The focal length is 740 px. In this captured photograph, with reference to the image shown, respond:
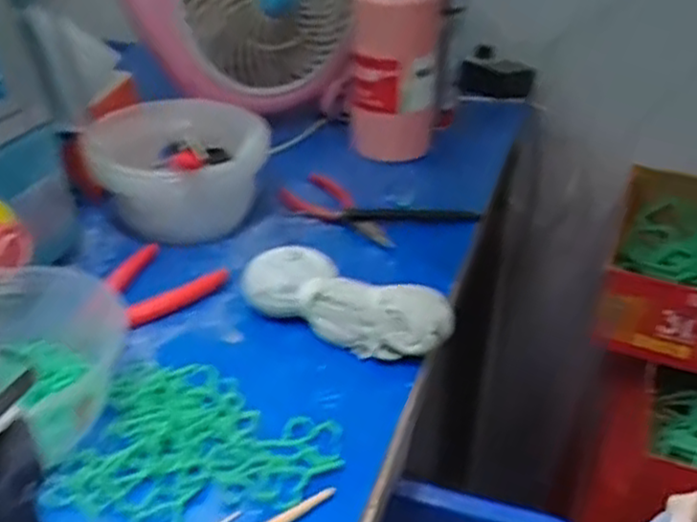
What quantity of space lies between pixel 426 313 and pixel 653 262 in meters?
0.493

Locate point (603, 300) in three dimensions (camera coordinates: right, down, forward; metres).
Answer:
(0.252, 0.039, 0.732)

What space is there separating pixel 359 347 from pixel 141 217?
21.2cm

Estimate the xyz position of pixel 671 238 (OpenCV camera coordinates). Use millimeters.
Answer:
(383, -27, 878)

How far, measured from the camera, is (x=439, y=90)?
709mm

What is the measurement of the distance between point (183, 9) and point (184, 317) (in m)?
0.281

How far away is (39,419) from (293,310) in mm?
165

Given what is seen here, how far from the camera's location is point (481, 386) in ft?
3.370

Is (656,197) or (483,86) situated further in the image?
(656,197)

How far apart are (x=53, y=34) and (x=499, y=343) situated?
2.200 feet

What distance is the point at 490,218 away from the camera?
0.935 m

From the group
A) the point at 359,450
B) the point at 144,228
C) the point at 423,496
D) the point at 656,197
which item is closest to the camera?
the point at 359,450

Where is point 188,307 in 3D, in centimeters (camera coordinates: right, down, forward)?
(-11.0, 3.2, 50.6)

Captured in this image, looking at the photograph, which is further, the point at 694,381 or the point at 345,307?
the point at 694,381

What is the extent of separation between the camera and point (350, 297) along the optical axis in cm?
45.6

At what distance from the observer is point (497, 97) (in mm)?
820

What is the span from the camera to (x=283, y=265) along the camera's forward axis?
0.492 meters

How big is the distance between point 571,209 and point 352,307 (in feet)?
1.896

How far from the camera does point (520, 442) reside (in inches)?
42.60

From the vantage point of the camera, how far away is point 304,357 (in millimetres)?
464

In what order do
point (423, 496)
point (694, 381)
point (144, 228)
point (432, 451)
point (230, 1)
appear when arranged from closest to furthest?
point (423, 496), point (144, 228), point (230, 1), point (694, 381), point (432, 451)

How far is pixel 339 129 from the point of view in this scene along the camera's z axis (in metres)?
0.737

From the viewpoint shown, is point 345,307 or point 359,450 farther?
point 345,307
